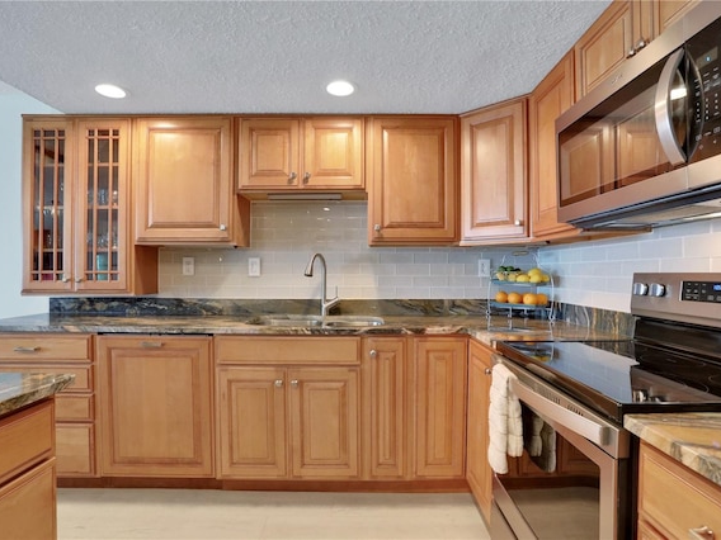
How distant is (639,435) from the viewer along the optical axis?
760 millimetres

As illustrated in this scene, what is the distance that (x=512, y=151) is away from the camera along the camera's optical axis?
2.04 metres

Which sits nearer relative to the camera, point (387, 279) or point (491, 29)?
point (491, 29)

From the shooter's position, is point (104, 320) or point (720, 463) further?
point (104, 320)

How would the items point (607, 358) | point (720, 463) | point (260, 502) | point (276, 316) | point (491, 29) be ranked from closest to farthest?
point (720, 463) → point (607, 358) → point (491, 29) → point (260, 502) → point (276, 316)

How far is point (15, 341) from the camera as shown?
2.04 meters

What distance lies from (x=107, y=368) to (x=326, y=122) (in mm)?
1749

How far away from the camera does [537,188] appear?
74.2 inches

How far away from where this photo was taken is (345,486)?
6.77ft

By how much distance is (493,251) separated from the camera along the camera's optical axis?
8.32 feet

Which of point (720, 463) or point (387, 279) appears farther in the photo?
point (387, 279)

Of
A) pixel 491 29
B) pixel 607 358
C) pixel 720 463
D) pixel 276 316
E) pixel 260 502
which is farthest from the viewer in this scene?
pixel 276 316

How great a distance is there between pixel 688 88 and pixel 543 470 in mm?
1071

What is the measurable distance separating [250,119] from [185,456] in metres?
1.85

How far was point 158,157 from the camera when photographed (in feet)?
7.49

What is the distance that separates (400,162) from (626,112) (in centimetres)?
127

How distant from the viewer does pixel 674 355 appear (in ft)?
4.21

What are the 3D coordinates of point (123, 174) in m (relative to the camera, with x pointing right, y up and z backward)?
(-1.35, 0.55, -2.30)

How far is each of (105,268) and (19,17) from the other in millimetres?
1267

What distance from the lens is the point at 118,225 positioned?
2.30m

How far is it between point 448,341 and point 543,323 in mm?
563

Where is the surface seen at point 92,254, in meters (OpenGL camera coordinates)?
(-1.54, 0.09, -2.32)

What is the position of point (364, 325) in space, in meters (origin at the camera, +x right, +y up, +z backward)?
(0.03, -0.29, -2.07)
